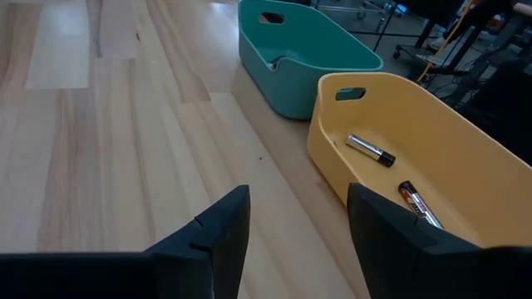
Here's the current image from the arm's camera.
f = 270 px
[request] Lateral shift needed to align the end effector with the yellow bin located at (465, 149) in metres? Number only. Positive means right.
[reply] 0.130
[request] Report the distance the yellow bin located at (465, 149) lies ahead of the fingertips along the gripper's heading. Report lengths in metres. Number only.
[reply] 0.084
